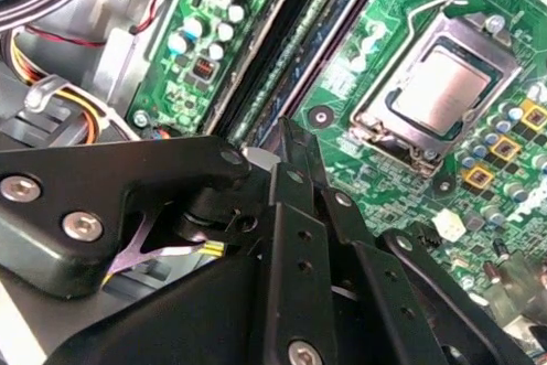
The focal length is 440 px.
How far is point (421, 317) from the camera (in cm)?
8.7
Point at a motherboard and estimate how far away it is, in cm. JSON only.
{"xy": [456, 109], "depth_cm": 19.5}
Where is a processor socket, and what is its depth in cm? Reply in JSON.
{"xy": [441, 82], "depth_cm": 19.0}
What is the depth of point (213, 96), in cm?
19.8
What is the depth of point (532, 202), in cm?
22.7
